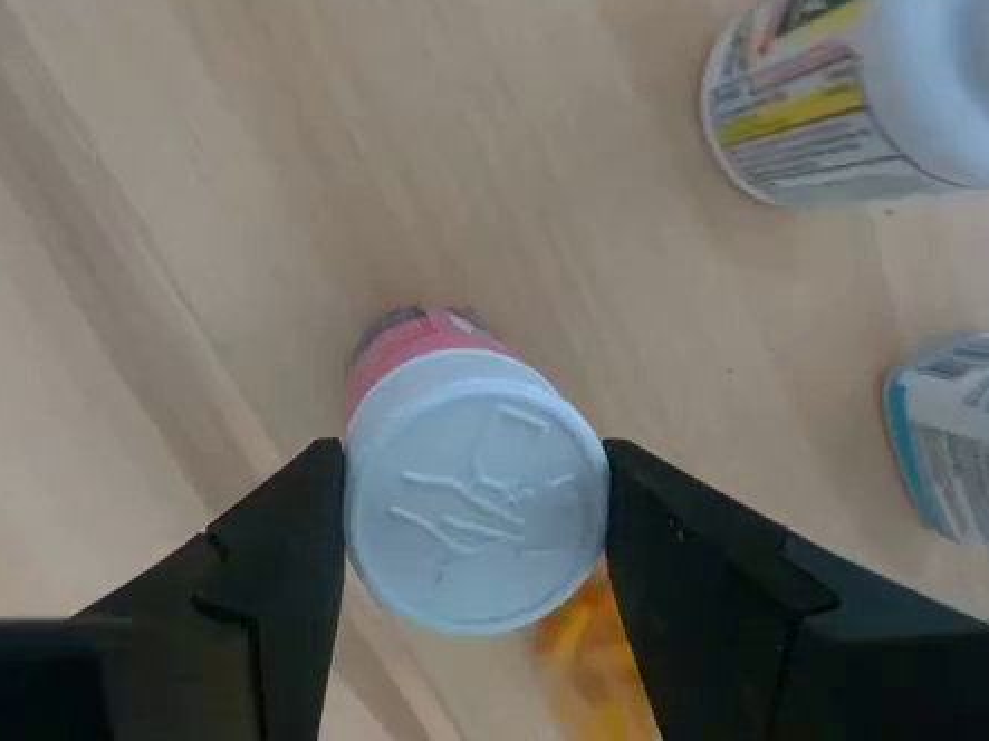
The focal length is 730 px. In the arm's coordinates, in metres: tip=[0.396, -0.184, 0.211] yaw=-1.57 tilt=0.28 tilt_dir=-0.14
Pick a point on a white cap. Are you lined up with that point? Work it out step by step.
White cap: pixel (478, 476)
Spot straight below the gripper: (479, 467)
Gap right in the image ≈ -0.001 m
Gap up in the image ≈ 0.001 m
Image right, in the arm's axes = (cos(yaw), sin(yaw)) = (cos(-1.57), sin(-1.57)) = (0.001, -1.000)
Image up, in the arm's axes = (-sin(yaw), cos(yaw)) = (1.000, 0.001)
Move = gap right * image right + gap up * image up = -0.001 * (0.001, -1.000) + 0.001 * (1.000, 0.001) = (0.001, 0.001) m
Target = tip + move = (0.396, -0.184) + (0.001, 0.001) = (0.397, -0.183) m
Distance to move = sqrt(0.001^2 + 0.001^2) = 0.001 m
Lined up (within 0.02 m)? 0.001 < 0.02, so yes
